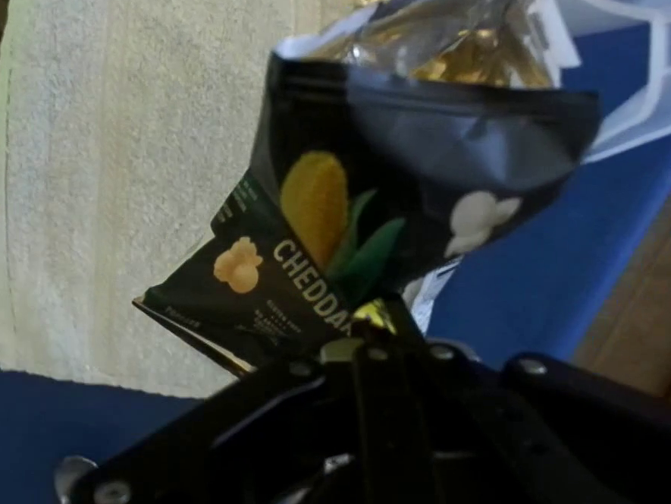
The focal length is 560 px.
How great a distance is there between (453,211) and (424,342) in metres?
0.032

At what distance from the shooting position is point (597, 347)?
1.204 metres

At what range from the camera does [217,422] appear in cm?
10.1

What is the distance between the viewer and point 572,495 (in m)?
0.080

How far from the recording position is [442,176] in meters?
0.131

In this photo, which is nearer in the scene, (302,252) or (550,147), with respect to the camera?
(550,147)

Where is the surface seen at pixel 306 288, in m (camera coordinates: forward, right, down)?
(0.155, -0.008, 0.010)

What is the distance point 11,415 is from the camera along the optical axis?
0.314 m

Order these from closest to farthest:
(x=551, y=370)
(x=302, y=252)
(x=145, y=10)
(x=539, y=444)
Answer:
1. (x=539, y=444)
2. (x=551, y=370)
3. (x=302, y=252)
4. (x=145, y=10)

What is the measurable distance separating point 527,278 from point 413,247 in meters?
0.197

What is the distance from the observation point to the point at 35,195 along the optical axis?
28.3 cm

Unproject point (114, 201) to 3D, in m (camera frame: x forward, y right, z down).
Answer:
(0.288, -0.118, -0.027)

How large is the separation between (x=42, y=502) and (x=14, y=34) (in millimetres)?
275

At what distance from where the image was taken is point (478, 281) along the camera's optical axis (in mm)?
317

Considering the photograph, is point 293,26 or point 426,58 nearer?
point 426,58

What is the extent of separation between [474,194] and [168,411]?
25.3 cm

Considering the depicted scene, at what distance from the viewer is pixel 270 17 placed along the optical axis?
27.5cm
